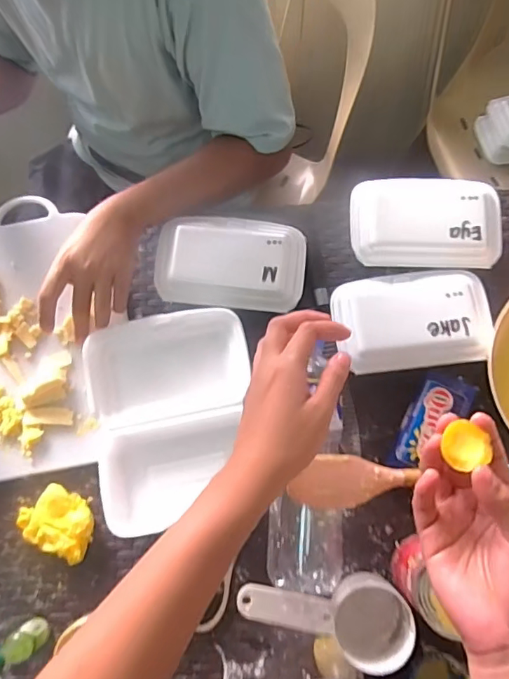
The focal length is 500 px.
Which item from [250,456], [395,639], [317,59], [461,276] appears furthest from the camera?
[317,59]

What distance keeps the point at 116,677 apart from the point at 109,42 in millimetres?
622

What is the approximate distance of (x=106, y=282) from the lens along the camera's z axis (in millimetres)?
563

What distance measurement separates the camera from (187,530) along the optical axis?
33.9cm

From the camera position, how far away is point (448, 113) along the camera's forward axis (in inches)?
38.77

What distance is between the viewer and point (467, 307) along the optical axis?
22.25 inches

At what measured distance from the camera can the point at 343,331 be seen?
390mm

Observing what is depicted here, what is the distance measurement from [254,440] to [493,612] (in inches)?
7.12

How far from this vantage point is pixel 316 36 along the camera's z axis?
0.812 meters

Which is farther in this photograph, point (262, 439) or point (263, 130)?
point (263, 130)

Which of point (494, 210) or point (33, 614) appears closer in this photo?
point (33, 614)

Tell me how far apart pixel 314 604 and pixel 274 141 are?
54.1 centimetres

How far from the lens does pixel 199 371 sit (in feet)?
1.922

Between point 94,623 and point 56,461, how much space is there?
11.34 inches

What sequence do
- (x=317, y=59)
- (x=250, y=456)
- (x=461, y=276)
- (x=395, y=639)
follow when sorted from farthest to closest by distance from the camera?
(x=317, y=59), (x=461, y=276), (x=395, y=639), (x=250, y=456)

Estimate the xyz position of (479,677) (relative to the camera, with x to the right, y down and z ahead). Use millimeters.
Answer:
(137, 205, 301)

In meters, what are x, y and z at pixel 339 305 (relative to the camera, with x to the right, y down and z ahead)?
(0.101, -0.040, 0.589)

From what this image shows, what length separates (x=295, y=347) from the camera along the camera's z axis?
0.376m

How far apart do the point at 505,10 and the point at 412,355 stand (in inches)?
29.14

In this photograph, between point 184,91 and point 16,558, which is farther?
point 184,91

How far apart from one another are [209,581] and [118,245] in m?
0.379

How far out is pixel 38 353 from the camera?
61.5cm

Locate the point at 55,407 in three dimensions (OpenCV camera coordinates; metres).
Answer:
(-0.237, 0.081, 0.591)
